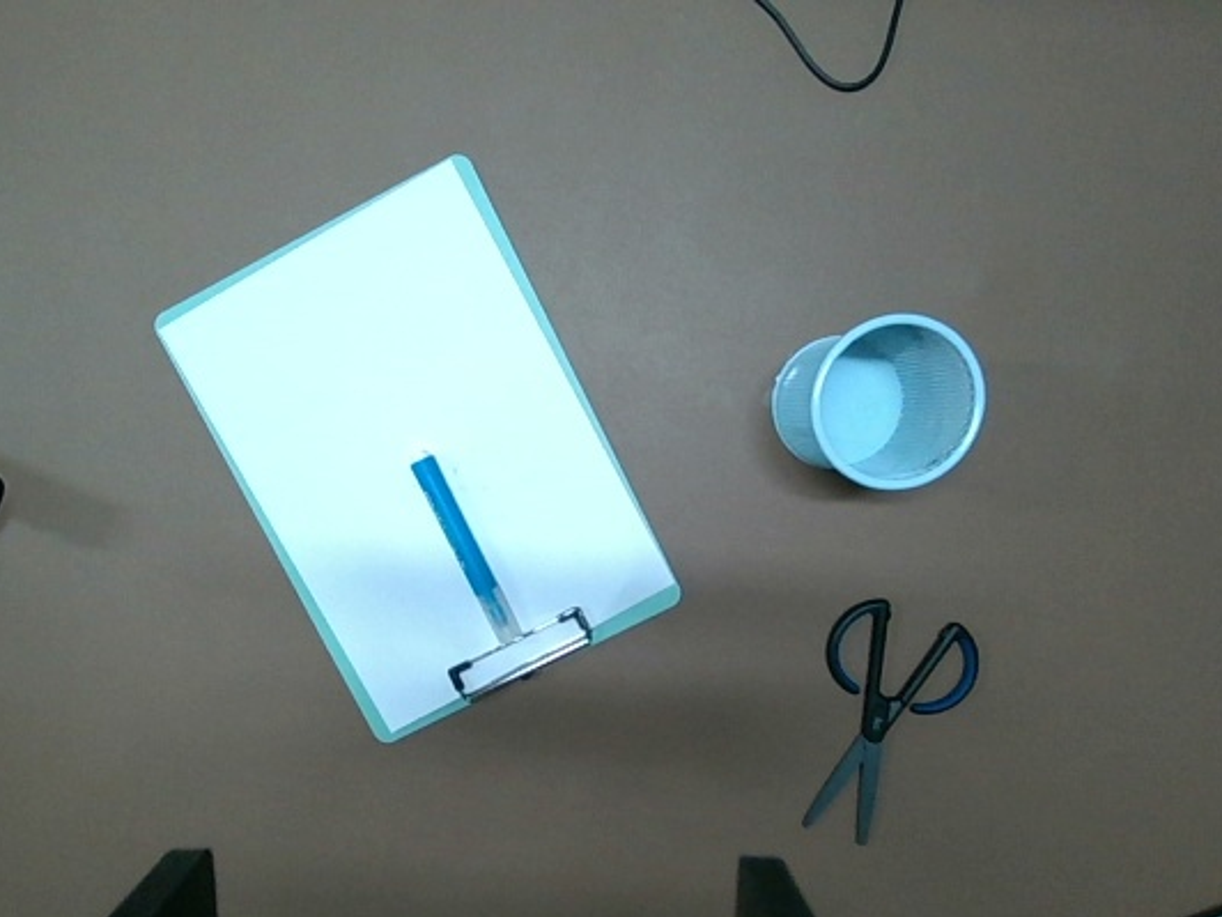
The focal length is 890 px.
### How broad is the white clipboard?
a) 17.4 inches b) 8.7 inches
b

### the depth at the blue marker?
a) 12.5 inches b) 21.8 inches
b

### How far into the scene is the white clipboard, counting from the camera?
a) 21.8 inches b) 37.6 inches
a

